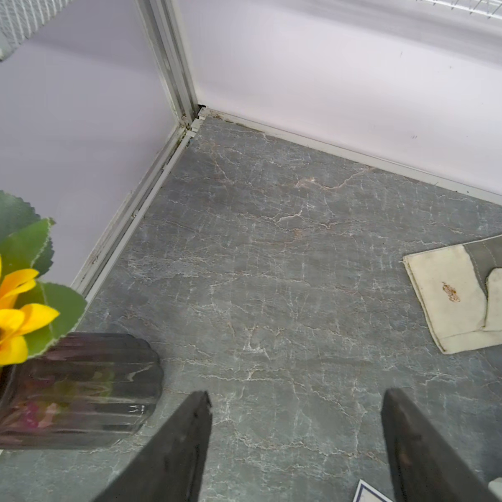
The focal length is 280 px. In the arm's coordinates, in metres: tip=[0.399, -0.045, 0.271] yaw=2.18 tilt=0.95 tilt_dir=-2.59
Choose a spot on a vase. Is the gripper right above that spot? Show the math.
Vase: at (81, 391)
Where the gripper would land: (272, 405)
Offset right in the picture ~ -0.169 m
Offset up in the picture ~ 0.009 m
Picture right, in the arm's axes = (cos(yaw), sin(yaw)) = (cos(2.18), sin(2.18)) = (-0.572, 0.820)
Picture up, in the arm's axes = (-sin(yaw), cos(yaw)) = (-0.820, -0.572)
Move = offset right * picture right + offset up * picture up = -0.169 * (-0.572, 0.820) + 0.009 * (-0.820, -0.572) = (0.089, -0.144) m
Target = tip + move = (0.399, -0.045) + (0.089, -0.144) = (0.488, -0.189) m
Length of the move = sqrt(0.089**2 + (-0.144)**2) = 0.169 m
Lined up (within 0.02 m)? 0.169 >= 0.02, so no
